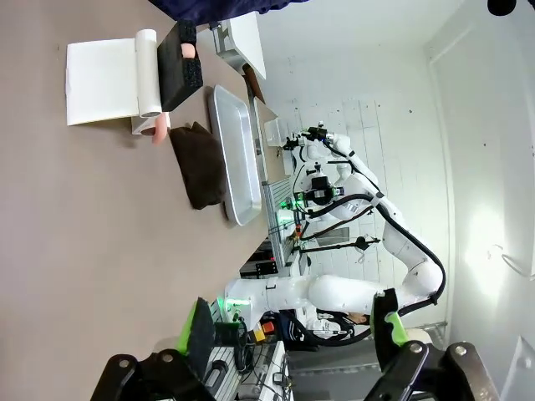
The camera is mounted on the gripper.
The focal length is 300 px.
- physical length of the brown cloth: 154 mm
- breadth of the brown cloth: 84 mm
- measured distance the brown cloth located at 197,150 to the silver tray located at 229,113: 350 mm
